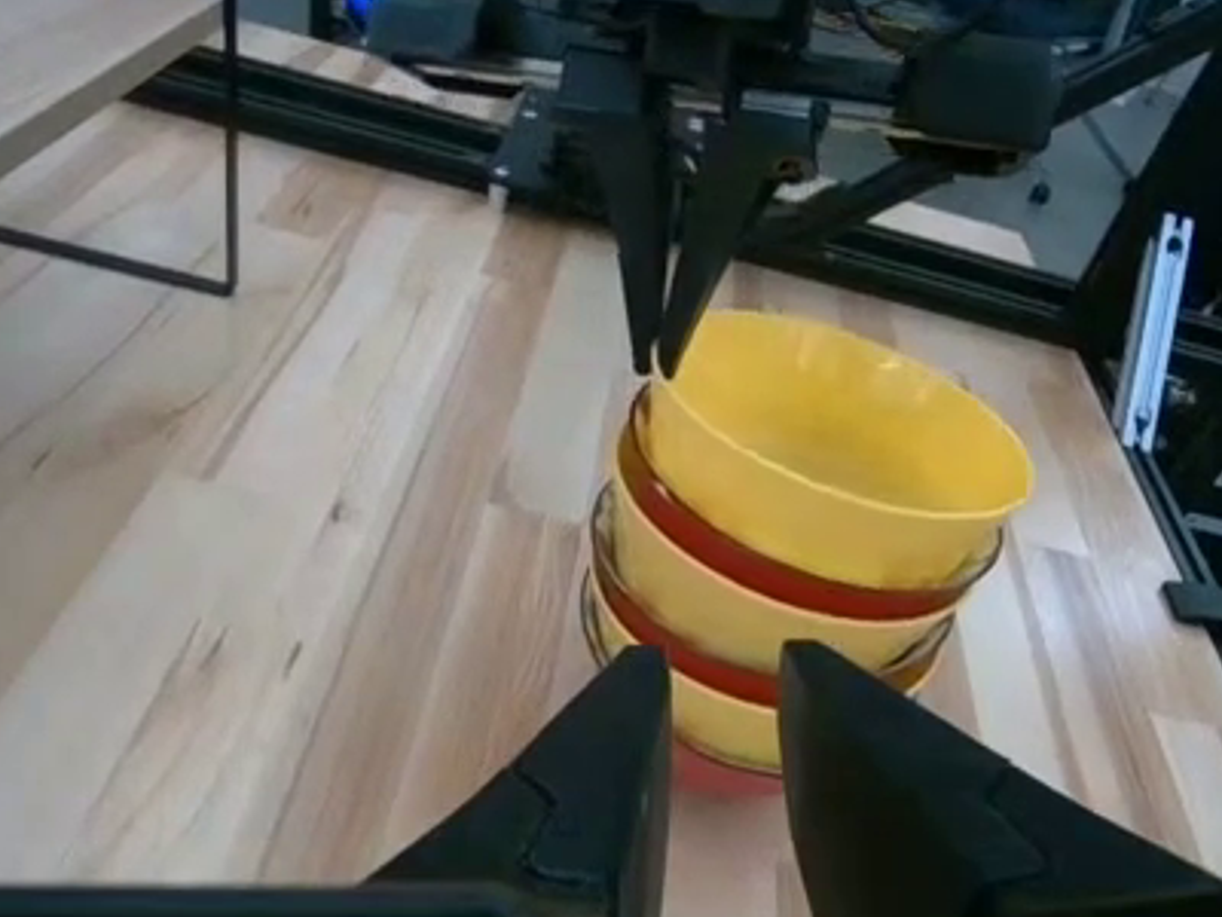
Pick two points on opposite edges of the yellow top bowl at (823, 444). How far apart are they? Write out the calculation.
Actual span ≈ 11.2 cm
Edge pixels: (661, 379), (997, 526)
Span in the image = √((997 − 661)² + (526 − 379)²) = 367 px
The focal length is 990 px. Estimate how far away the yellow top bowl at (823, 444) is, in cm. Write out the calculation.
Depth = focal length × actual span ÷ span in the image = 990 × 11.2 ÷ 367 = 30.2 cm
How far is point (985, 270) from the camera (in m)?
0.71
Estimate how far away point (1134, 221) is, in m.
0.64
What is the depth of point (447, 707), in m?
0.36
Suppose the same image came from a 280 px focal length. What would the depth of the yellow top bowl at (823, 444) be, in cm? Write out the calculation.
Depth = focal length × actual span ÷ span in the image = 280 × 11.2 ÷ 367 = 8.5 cm
